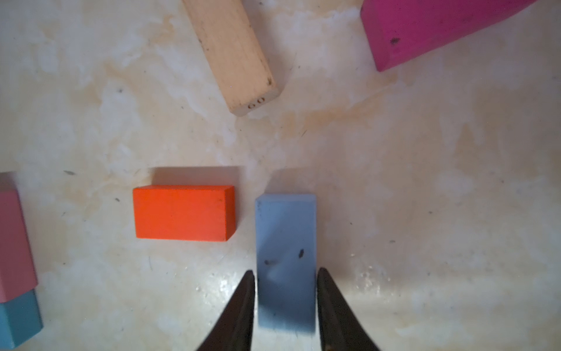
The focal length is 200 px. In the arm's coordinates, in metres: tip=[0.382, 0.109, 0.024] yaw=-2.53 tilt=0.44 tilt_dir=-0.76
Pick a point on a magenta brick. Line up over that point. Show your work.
Magenta brick: at (424, 30)
Where the gripper would land: (283, 284)
Error right in the picture ≈ 0.057 m
Error up in the picture ≈ 0.105 m
Picture right, in the arm's axes = (cos(yaw), sin(yaw)) = (cos(-2.53), sin(-2.53)) = (-0.819, -0.574)
Picture up, in the arm's axes = (-sin(yaw), cos(yaw)) = (0.574, -0.819)
Move = error right × picture right + error up × picture up = 0.057 × (-0.819, -0.574) + 0.105 × (0.574, -0.819) = (0.014, -0.119) m
New position = tip + move = (0.382, 0.109) + (0.014, -0.119) = (0.396, -0.010) m
Distance to move = √(0.014² + (-0.119)²) = 0.120 m
Lined up already (within 0.02 m)? 0.120 ≥ 0.02, so no
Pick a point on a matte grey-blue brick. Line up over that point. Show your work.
Matte grey-blue brick: at (285, 230)
Where the gripper would land: (283, 284)
Error right in the picture ≈ 0.001 m
Error up in the picture ≈ 0.026 m
Picture right, in the arm's axes = (cos(yaw), sin(yaw)) = (cos(-2.53), sin(-2.53)) = (-0.819, -0.574)
Picture up, in the arm's axes = (-sin(yaw), cos(yaw)) = (0.574, -0.819)
Move = error right × picture right + error up × picture up = 0.001 × (-0.819, -0.574) + 0.026 × (0.574, -0.819) = (0.014, -0.022) m
New position = tip + move = (0.382, 0.109) + (0.014, -0.022) = (0.396, 0.087) m
Distance to move = √(0.014² + (-0.022)²) = 0.026 m
Lined up already (within 0.02 m)? 0.026 ≥ 0.02, so no
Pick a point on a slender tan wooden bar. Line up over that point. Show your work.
Slender tan wooden bar: at (234, 55)
Where the gripper would land: (283, 284)
Error right in the picture ≈ -0.023 m
Error up in the picture ≈ 0.100 m
Picture right, in the arm's axes = (cos(yaw), sin(yaw)) = (cos(-2.53), sin(-2.53)) = (-0.819, -0.574)
Picture up, in the arm's axes = (-sin(yaw), cos(yaw)) = (0.574, -0.819)
Move = error right × picture right + error up × picture up = -0.023 × (-0.819, -0.574) + 0.100 × (0.574, -0.819) = (0.076, -0.069) m
New position = tip + move = (0.382, 0.109) + (0.076, -0.069) = (0.458, 0.040) m
Distance to move = √(0.076² + (-0.069)²) = 0.103 m
Lined up already (within 0.02 m)? 0.103 ≥ 0.02, so no
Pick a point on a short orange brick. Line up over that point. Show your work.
Short orange brick: at (183, 212)
Where the gripper would land: (283, 284)
Error right in the picture ≈ -0.051 m
Error up in the picture ≈ 0.031 m
Picture right, in the arm's axes = (cos(yaw), sin(yaw)) = (cos(-2.53), sin(-2.53)) = (-0.819, -0.574)
Picture up, in the arm's axes = (-sin(yaw), cos(yaw)) = (0.574, -0.819)
Move = error right × picture right + error up × picture up = -0.051 × (-0.819, -0.574) + 0.031 × (0.574, -0.819) = (0.060, 0.004) m
New position = tip + move = (0.382, 0.109) + (0.060, 0.004) = (0.442, 0.113) m
Distance to move = √(0.060² + 0.004²) = 0.060 m
Lined up already (within 0.02 m)? 0.060 ≥ 0.02, so no
